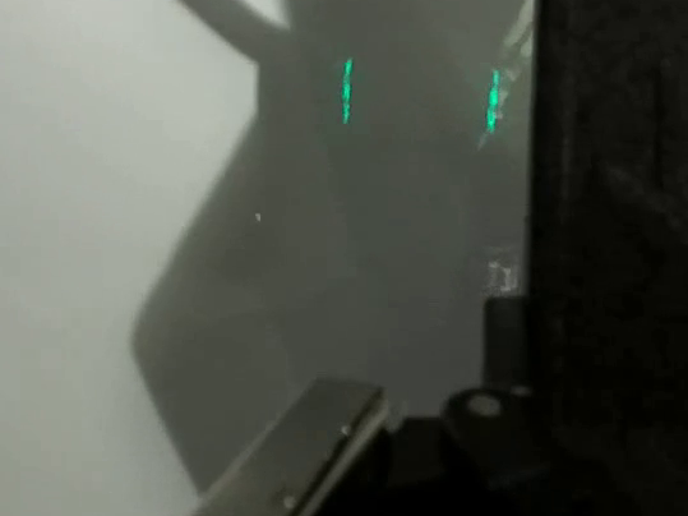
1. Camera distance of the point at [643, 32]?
141 millimeters
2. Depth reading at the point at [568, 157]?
148 millimeters
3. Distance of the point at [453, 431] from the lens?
117 millimeters
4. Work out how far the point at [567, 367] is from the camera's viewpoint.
154 millimeters
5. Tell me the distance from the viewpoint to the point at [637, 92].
143 millimeters
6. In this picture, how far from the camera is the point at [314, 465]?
109 millimeters
